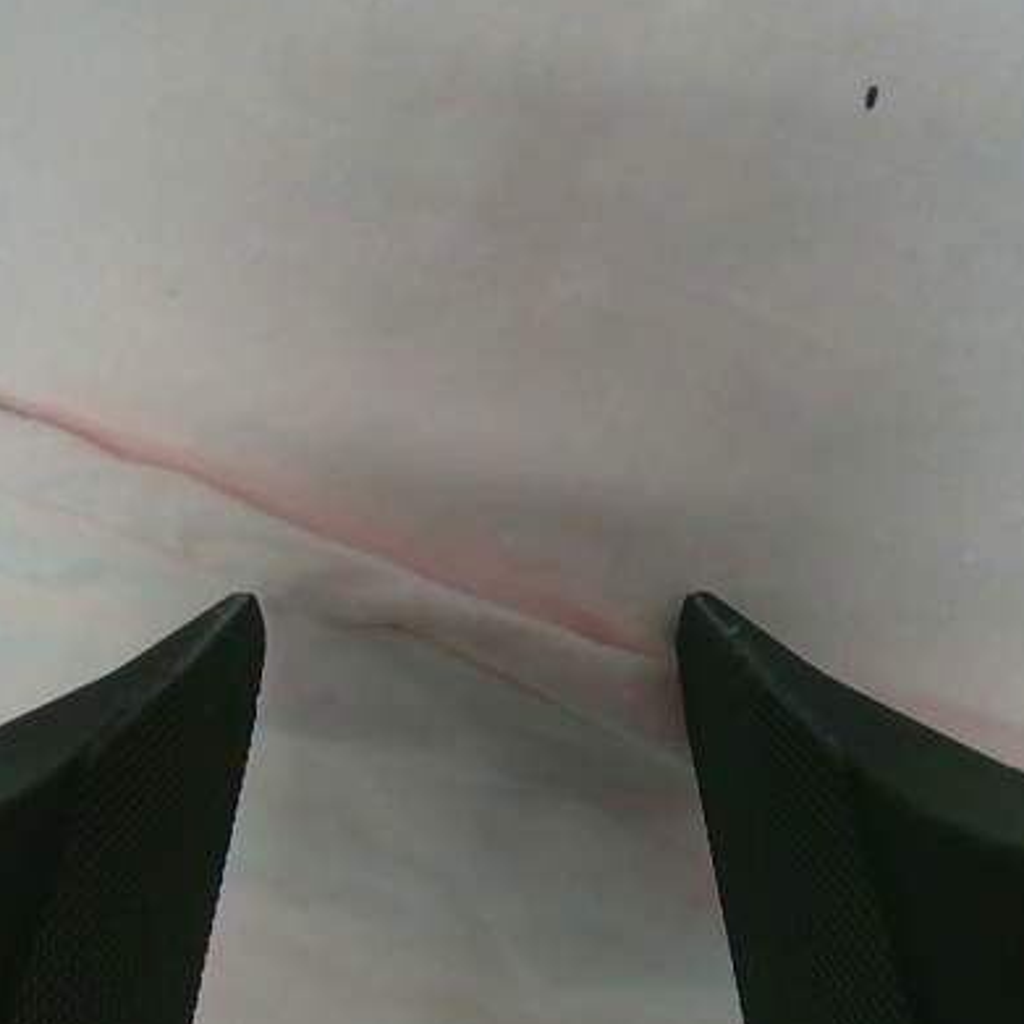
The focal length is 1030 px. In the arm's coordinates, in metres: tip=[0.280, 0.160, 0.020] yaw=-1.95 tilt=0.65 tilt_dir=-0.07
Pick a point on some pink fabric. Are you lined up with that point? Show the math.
Pink fabric: pixel (415, 244)
Spot straight below the gripper: (480, 597)
Error right in the image ≈ -0.009 m
Error up in the image ≈ 0.052 m
Image right, in the arm's axes = (cos(yaw), sin(yaw)) = (cos(-1.95), sin(-1.95)) = (-0.370, -0.929)
Image up, in the arm's axes = (-sin(yaw), cos(yaw)) = (0.929, -0.370)
Move = error right × image right + error up × image up = -0.009 × (-0.370, -0.929) + 0.052 × (0.929, -0.370) = (0.052, -0.011) m
Goal = tip + move = (0.280, 0.160) + (0.052, -0.011) = (0.332, 0.149) m
Length of the move = √(0.052² + (-0.011)²) = 0.053 m
Lined up (within 0.02 m)? 0.053 ≥ 0.02, so no
